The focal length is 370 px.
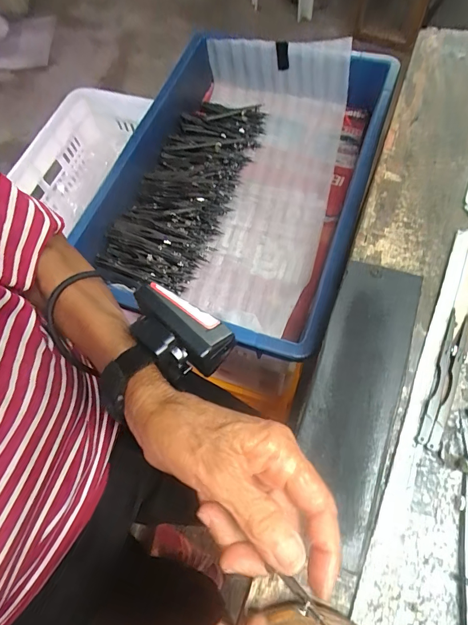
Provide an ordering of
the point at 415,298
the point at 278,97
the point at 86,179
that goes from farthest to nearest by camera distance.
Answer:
the point at 86,179 → the point at 278,97 → the point at 415,298

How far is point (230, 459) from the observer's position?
0.604ft

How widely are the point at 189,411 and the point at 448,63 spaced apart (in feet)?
1.414

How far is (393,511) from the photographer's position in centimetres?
24.2

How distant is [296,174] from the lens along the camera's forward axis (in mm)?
481

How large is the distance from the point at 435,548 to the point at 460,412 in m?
0.089

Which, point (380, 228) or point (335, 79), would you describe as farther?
point (335, 79)

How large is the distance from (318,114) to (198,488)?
495 millimetres

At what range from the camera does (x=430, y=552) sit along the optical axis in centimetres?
23.3

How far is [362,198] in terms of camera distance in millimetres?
381

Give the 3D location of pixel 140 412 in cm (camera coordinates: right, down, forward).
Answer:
(-5.2, 5.6, 20.7)

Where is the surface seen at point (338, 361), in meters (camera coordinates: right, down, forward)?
(0.078, 0.037, 0.275)

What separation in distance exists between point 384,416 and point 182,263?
25.9 cm

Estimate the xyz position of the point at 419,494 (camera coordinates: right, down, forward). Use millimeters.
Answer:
(123, 120, 246)

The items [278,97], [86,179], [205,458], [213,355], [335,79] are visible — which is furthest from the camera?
[86,179]

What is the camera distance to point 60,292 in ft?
0.896

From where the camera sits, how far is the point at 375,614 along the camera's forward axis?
0.222 m

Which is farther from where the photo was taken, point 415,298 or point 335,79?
point 335,79

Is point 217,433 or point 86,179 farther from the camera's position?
point 86,179

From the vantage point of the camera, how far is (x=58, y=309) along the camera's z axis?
274mm

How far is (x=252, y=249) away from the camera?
45.3cm

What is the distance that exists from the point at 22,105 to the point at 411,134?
1432 mm

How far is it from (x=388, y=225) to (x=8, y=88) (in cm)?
154.1
